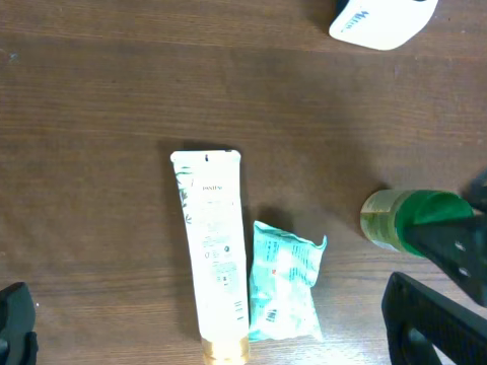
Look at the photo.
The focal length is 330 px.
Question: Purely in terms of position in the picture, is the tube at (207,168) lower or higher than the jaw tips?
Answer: Higher.

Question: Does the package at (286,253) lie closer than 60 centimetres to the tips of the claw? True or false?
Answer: True.

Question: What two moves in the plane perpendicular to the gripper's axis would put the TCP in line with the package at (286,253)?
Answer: Right 8.6 centimetres; down 13.7 centimetres.

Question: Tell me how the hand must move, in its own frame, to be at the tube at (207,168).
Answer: Right 0.7 centimetres; down 6.4 centimetres; forward 24.1 centimetres.

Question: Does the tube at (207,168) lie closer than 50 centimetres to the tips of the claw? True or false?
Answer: True.

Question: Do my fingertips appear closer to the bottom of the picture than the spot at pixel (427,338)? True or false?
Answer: False.

